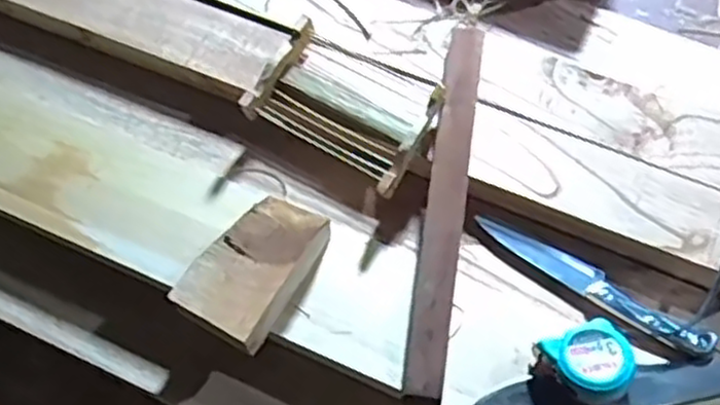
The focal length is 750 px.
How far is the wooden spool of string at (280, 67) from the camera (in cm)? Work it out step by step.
Edge pixels: (244, 12), (432, 120)
Actual size ~ 18.5 cm
Size in the image = sqrt((432 - 244)**2 + (120 - 12)**2) = 217 px
Distance = focal length * actual size / size in the image = 750 * 18.5 / 217 = 63.9 cm
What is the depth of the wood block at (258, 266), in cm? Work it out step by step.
Edge pixels: (297, 205), (213, 326)
Actual size ~ 11.6 cm
Size in the image = sqrt((297 - 213)**2 + (326 - 205)**2) = 147 px
Distance = focal length * actual size / size in the image = 750 * 11.6 / 147 = 59.2 cm
